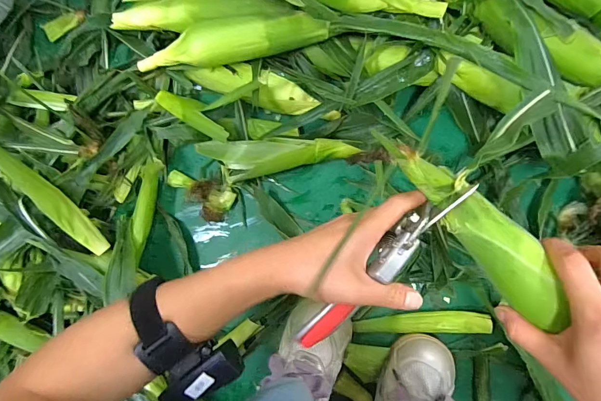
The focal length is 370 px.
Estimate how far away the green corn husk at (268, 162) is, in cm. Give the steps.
Edge pixels: (213, 158), (361, 150)
Real span ≈ 21.9 cm
Apparent span = √((361 − 213)² + (158 − 150)²) = 148 px
Depth = focal length × real span ÷ apparent span = 370 × 21.9 ÷ 148 = 54.7 cm
